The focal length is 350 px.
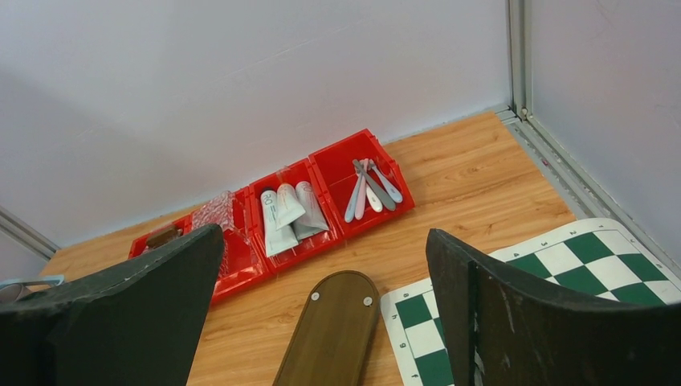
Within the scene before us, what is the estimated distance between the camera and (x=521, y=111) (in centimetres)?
67.8

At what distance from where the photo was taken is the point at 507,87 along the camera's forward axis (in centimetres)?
67.5

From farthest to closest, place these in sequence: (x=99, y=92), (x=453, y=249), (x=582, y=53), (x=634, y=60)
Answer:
(x=99, y=92) → (x=582, y=53) → (x=634, y=60) → (x=453, y=249)

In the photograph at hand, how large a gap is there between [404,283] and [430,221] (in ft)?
0.366

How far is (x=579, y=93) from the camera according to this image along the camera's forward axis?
500 mm

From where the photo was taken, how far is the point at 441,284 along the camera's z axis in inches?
4.92

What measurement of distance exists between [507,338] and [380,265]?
1.407 ft

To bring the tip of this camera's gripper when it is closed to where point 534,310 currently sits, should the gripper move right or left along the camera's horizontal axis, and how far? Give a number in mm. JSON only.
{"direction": "right", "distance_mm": 44}

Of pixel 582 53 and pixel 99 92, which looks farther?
pixel 99 92

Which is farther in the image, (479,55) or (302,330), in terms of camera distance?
(479,55)

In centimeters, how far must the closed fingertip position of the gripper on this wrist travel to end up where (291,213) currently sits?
35.6

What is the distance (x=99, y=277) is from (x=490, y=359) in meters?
0.101

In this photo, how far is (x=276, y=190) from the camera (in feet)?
2.087

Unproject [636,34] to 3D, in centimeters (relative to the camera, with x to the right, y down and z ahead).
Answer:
(32.0, -16.8, 36.5)

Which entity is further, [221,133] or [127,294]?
[221,133]

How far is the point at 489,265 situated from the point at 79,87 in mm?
795

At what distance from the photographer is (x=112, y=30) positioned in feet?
1.921

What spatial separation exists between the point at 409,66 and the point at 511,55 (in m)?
0.186

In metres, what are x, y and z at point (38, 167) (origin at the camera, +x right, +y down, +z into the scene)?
(-0.660, -0.052, 0.754)

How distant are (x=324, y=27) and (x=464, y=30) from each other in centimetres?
24.9

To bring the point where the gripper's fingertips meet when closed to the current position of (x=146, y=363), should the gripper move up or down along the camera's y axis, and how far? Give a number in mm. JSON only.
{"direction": "down", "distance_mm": 27}

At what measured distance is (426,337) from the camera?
0.399 metres

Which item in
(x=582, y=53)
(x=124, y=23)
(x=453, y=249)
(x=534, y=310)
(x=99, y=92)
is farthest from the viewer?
(x=99, y=92)

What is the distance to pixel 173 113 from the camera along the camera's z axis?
0.687m

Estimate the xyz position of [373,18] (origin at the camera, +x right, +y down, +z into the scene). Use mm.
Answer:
(62, -296, 590)

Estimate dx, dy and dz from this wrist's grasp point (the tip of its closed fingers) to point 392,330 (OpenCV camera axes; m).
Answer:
(0.073, 0.151, 0.270)

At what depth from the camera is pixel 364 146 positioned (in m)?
0.632
